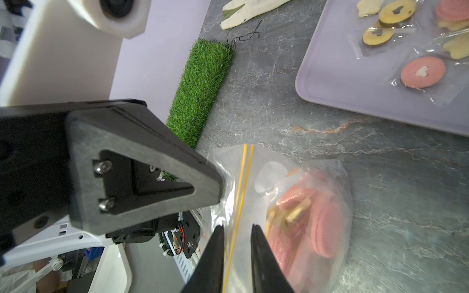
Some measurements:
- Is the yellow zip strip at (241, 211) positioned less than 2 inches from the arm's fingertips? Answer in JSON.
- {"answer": true}
